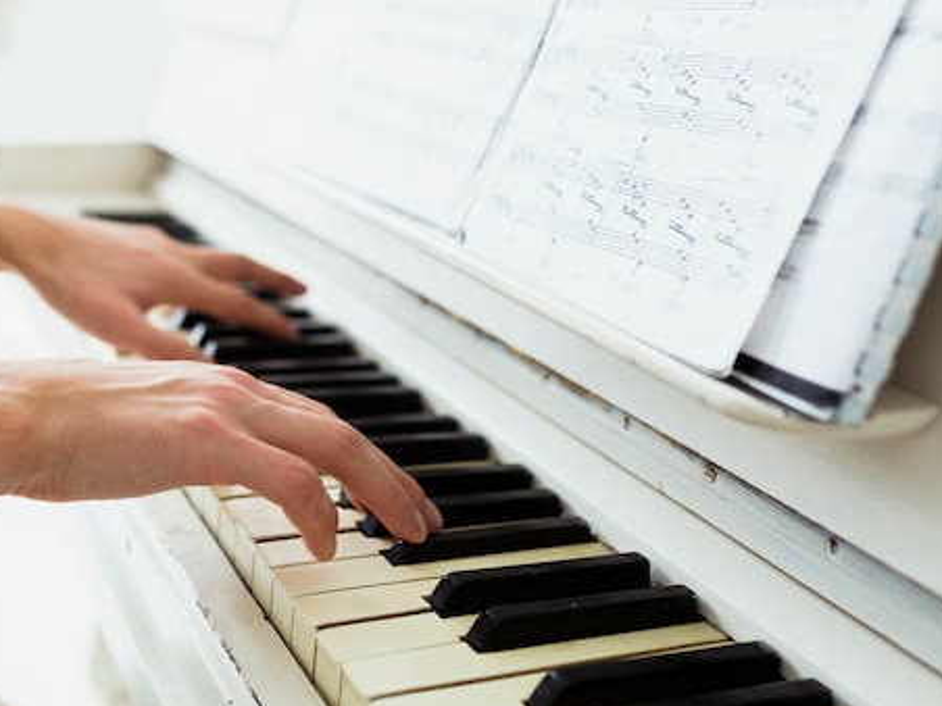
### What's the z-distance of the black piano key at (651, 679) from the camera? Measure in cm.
That's 51.9 centimeters.

